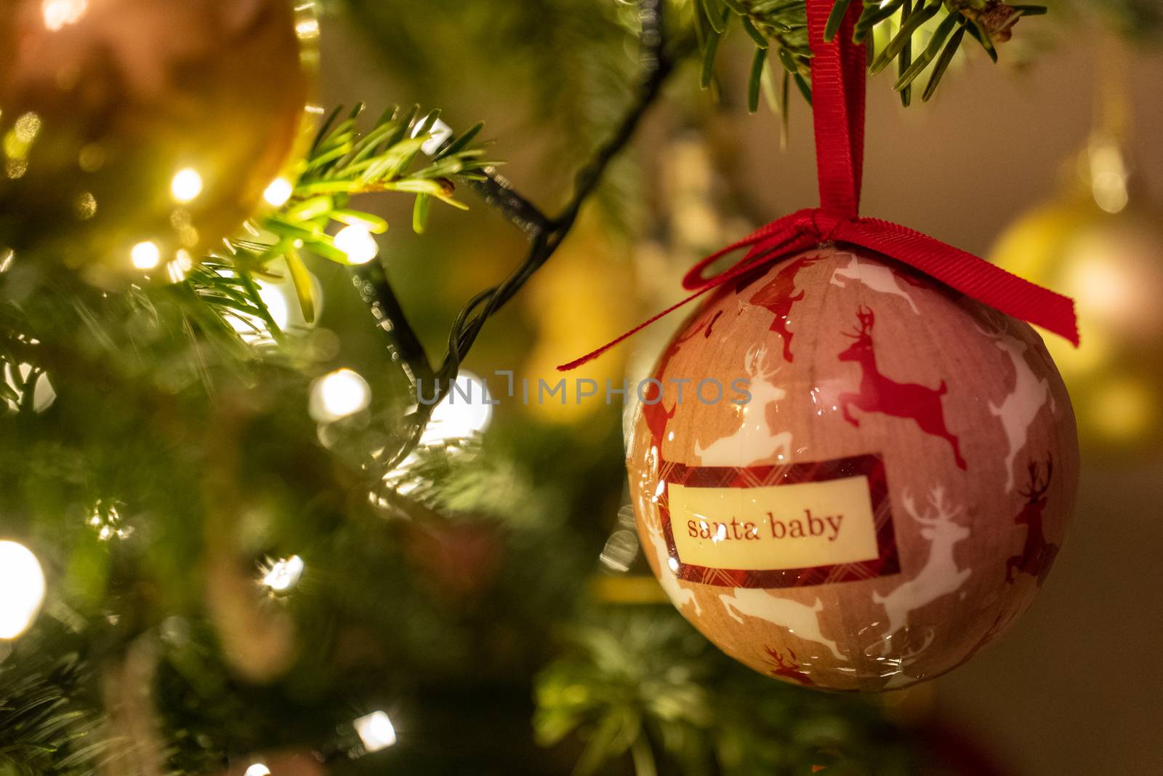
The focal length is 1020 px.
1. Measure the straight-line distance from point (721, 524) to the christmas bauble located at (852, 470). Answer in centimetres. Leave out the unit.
2.4
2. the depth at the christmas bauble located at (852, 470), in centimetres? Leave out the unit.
16.4
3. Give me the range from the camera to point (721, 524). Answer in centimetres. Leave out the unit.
17.3
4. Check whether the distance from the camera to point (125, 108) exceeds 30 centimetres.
Nope
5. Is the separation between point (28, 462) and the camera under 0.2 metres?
Nope
